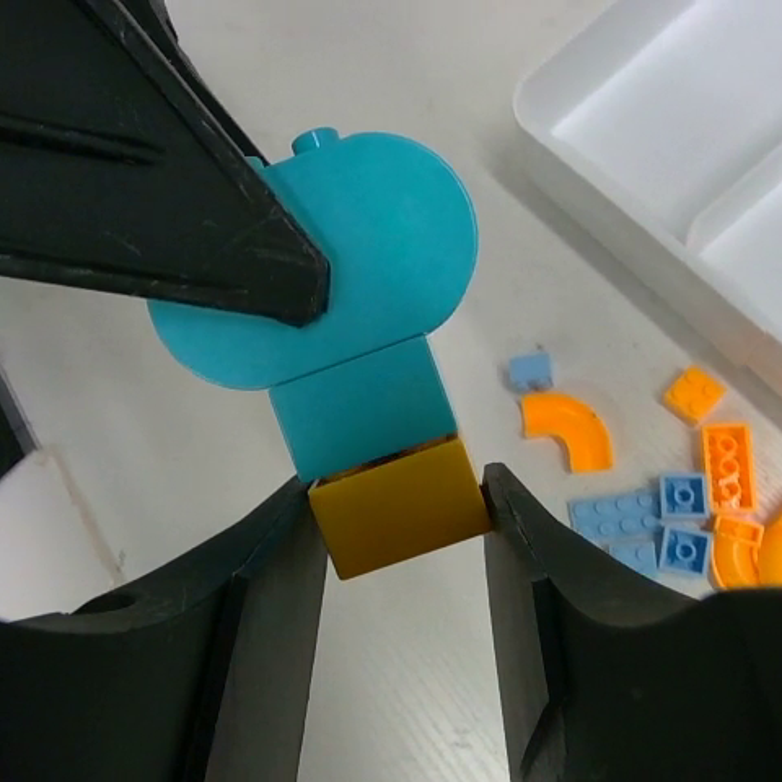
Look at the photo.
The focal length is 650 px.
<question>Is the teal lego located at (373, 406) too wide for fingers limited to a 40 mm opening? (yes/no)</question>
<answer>no</answer>
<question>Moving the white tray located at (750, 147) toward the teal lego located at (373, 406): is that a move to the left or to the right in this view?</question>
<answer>left</answer>
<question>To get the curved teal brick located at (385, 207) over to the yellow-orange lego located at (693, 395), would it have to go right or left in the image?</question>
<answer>right</answer>
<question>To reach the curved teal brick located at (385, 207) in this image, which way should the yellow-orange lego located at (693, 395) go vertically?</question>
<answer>up</answer>
